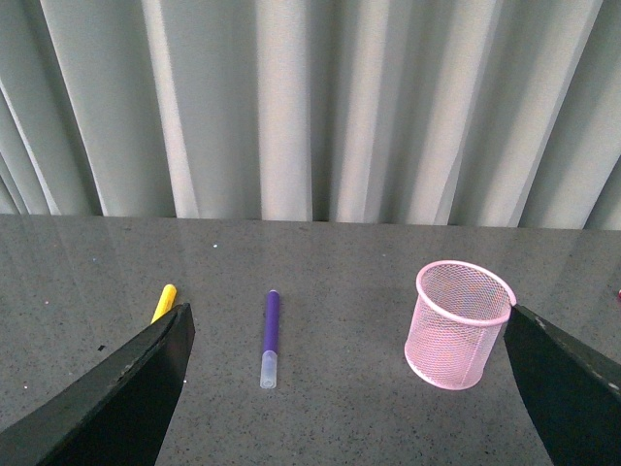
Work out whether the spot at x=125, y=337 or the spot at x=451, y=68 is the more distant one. The spot at x=451, y=68 is the more distant one.
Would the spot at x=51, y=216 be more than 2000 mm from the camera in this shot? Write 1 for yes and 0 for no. 0
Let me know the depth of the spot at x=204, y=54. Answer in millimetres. 522 mm or so.
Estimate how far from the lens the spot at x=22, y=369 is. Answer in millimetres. Estimated at 383 mm.
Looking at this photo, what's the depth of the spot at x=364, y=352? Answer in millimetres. It's roughly 415 mm from the lens.
